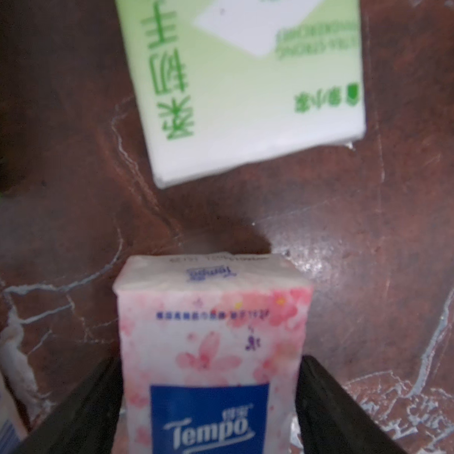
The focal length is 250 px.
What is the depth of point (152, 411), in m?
0.07
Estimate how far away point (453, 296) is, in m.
0.11
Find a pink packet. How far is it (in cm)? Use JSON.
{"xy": [214, 334], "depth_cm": 6.5}
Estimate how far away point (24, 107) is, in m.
0.07
